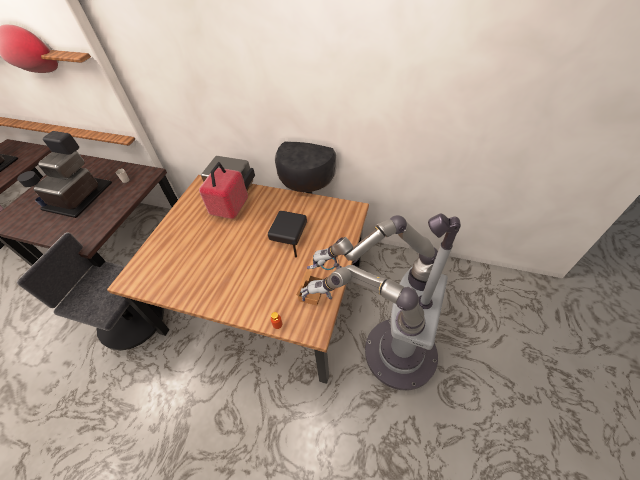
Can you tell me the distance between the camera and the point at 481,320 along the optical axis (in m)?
2.73

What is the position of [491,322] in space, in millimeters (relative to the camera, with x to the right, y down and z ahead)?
(1379, 663, 2715)

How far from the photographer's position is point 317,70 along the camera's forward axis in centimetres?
217.9

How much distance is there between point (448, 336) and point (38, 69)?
12.495 feet

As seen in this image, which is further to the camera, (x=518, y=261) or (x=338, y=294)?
(x=518, y=261)

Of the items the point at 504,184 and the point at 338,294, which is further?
the point at 504,184

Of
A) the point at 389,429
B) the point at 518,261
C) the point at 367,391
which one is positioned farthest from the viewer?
the point at 518,261

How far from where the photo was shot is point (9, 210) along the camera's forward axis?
2743 mm

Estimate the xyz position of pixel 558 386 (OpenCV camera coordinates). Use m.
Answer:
(1.687, 1.036, 2.389)

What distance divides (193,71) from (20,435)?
2839mm

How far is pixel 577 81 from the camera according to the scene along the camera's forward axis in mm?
1813

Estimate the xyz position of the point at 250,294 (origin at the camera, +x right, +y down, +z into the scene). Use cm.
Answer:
(-43.9, 34.4, 213.2)

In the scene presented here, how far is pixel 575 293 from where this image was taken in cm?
284.3

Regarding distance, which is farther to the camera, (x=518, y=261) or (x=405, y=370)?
(x=518, y=261)

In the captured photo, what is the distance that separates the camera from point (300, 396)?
2.43 m

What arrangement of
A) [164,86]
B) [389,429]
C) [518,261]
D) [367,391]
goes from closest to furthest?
[389,429] → [367,391] → [164,86] → [518,261]

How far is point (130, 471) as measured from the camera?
2187 millimetres

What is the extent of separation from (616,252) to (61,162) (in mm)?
4732

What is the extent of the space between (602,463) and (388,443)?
4.297 feet

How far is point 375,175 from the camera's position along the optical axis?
2685 millimetres

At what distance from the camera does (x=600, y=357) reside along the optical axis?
250.1cm

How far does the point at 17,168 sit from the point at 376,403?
12.111 feet

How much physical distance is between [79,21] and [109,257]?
2.01 m
